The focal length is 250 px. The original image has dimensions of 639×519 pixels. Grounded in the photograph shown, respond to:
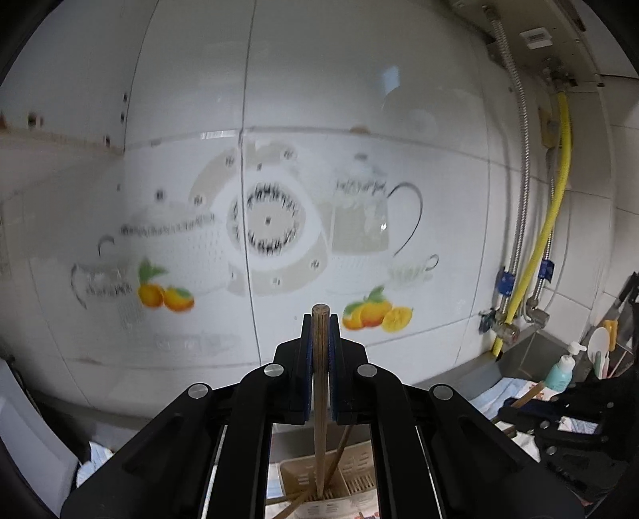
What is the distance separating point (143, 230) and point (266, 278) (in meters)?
0.14

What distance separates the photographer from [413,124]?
0.24 meters

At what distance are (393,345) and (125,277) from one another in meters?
0.34

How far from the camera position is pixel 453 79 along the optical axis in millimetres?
235

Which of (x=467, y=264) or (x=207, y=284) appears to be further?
(x=467, y=264)

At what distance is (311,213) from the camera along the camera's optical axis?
0.778 feet

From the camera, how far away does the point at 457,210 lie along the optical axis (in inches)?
11.26

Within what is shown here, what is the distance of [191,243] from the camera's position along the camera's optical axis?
0.695ft

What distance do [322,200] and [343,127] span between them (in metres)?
0.08

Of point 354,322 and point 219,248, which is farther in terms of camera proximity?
point 354,322

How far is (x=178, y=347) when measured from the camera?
234 mm

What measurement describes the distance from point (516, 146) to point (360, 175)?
32.3 centimetres

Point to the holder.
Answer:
[360,475]

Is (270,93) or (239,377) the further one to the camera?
(239,377)

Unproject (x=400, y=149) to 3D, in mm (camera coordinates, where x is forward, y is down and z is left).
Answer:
(243, -120, -86)

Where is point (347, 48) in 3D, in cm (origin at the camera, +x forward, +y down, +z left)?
(19.6, -22.9, -2.8)

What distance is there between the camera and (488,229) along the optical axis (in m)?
0.31

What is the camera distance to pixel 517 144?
29.5cm
